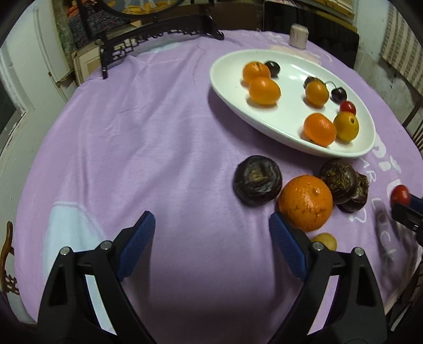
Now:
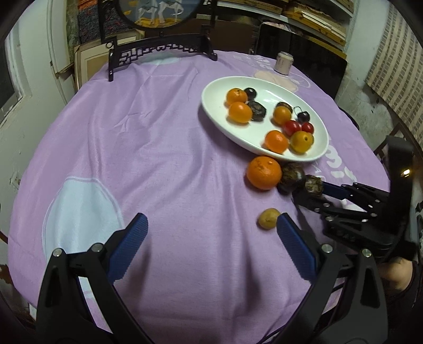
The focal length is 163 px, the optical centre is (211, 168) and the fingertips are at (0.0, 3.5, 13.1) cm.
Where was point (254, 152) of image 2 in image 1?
[290, 145]
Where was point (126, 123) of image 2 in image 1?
[118, 123]
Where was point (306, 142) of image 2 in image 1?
[353, 125]
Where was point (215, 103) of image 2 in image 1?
[229, 83]
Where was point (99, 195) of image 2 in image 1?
[85, 228]
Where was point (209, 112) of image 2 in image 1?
[223, 94]
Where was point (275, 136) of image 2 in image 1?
[318, 121]
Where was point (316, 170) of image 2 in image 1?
[364, 163]
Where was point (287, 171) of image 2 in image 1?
[334, 175]
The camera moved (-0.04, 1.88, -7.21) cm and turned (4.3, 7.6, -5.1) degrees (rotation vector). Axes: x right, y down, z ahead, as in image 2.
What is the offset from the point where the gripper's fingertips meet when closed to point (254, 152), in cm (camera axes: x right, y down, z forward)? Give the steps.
Same point in image 1: (290, 145)
Lens distortion: too large to triangulate
Estimated depth ≈ 21.4 cm
Right of the camera = (x - centre x) · depth / focal length = (254 - 211) · 21.4 / 163 = 5.6 cm
Down from the camera = (y - centre y) · depth / focal length = (152 - 168) · 21.4 / 163 = -2.1 cm
Offset = (right, down, depth) - fingertips = (5.6, -2.1, 21.4) - (0.0, 3.5, 13.1) = (5.6, -5.6, 8.3) cm
If I closed now, would that point be between the fingertips? no
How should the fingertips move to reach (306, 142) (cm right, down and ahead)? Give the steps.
Same point in image 1: (353, 125)
Lens distortion: too large to triangulate
Estimated depth ≈ 22.2 cm
Right of the camera ≈ 14.9 cm
Down from the camera ≈ -4.0 cm
Offset = (right, down, depth) - fingertips = (14.9, -4.0, 22.2) - (0.0, 3.5, 13.1) = (14.9, -7.5, 9.1) cm
If I closed now, would that point be between the fingertips? no
